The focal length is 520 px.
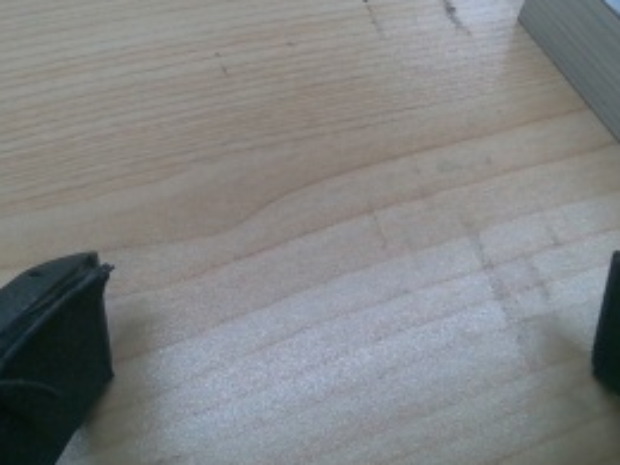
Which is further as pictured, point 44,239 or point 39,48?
point 39,48

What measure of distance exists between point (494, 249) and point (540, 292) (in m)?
0.01

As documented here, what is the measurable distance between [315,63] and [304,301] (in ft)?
0.21

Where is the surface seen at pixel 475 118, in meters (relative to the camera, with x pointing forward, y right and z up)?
(0.126, 0.040, 0.027)

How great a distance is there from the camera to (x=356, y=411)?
0.09 m

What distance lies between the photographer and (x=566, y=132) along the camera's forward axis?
0.407 ft

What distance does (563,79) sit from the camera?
132 mm

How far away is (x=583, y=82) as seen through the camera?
0.13 m

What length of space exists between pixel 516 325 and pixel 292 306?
0.144ft

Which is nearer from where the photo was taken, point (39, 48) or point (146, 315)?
point (146, 315)

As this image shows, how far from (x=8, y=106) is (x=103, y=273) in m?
0.07

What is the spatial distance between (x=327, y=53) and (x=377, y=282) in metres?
0.06

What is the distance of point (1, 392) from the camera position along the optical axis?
59mm

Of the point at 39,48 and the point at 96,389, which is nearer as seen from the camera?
the point at 96,389

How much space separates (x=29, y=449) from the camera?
0.213 feet

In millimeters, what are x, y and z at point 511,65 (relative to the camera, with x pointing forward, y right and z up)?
(134, 51, 42)

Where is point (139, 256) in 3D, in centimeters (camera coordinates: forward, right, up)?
(10.7, -3.6, -0.5)

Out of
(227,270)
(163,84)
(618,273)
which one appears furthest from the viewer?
(163,84)

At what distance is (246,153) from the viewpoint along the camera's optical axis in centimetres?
12.0

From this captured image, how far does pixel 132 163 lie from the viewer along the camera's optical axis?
118 millimetres

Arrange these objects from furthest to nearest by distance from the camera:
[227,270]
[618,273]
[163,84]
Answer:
[163,84] → [227,270] → [618,273]

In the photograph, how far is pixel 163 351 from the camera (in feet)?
0.32

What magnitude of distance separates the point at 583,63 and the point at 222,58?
0.09 meters
